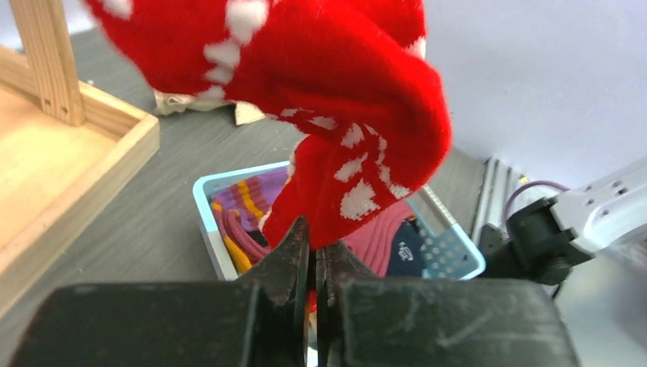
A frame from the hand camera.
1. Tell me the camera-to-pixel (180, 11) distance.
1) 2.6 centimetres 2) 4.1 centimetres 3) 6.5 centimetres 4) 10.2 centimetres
3)
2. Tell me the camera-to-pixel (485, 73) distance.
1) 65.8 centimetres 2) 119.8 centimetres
1)
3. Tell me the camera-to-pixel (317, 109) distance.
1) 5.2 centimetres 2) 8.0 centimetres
2)
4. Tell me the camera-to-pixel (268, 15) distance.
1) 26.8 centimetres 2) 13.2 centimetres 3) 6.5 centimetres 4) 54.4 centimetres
3)
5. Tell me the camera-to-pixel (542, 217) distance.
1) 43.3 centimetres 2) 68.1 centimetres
1)
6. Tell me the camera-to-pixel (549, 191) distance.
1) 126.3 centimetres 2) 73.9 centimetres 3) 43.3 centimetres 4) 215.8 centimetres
2)
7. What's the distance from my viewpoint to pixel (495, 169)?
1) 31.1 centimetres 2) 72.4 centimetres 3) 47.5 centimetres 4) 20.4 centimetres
2)
